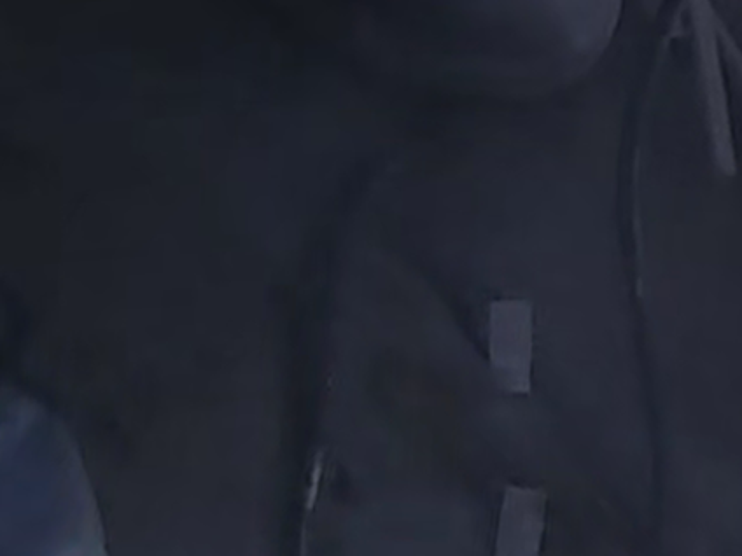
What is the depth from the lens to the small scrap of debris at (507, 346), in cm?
57.3
